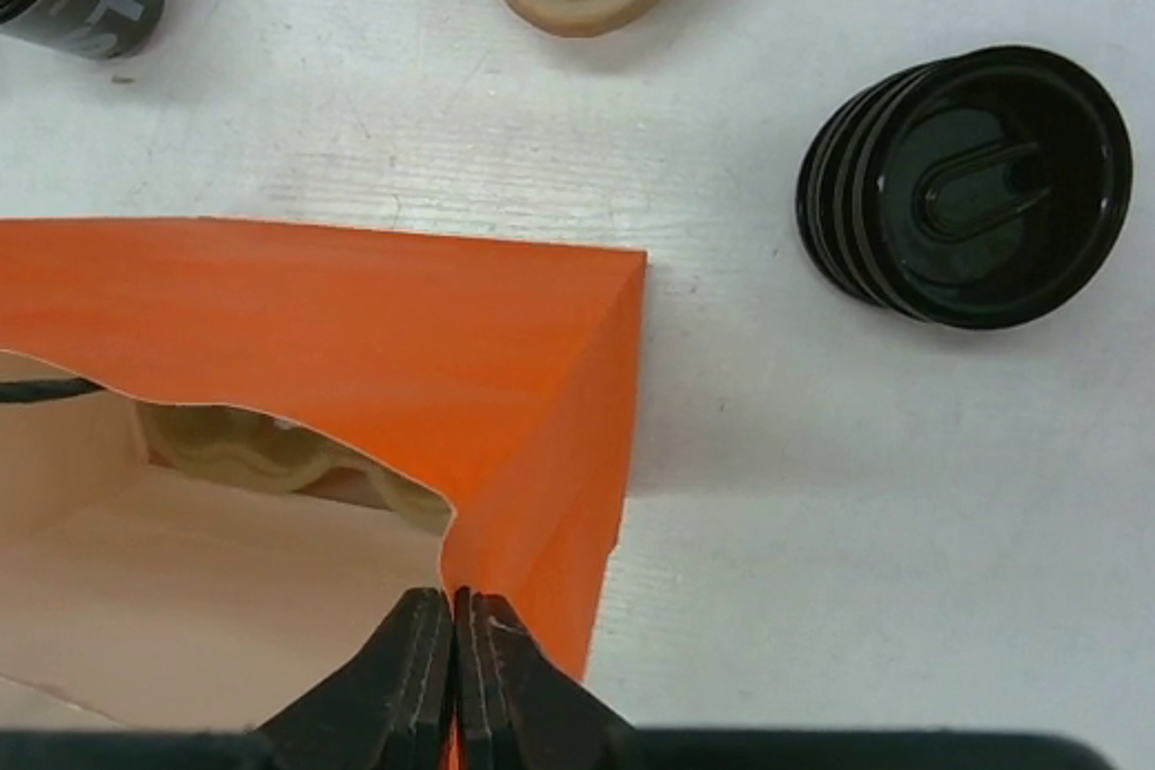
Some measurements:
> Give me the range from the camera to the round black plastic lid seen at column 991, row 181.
0.299 meters
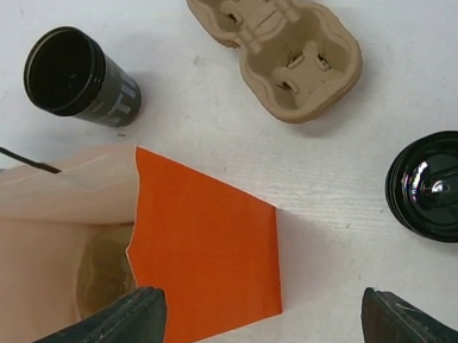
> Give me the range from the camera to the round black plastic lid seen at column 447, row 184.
0.390 meters
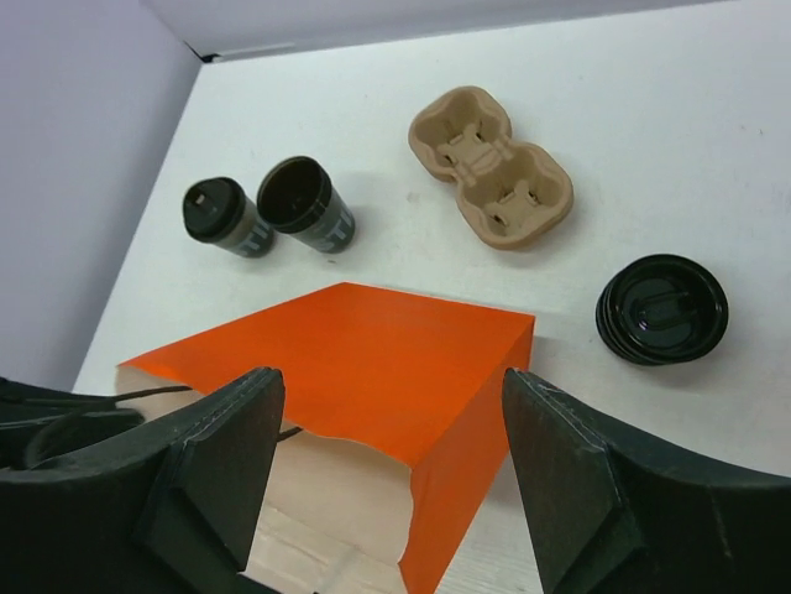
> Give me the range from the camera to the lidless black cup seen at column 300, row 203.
0.561 meters
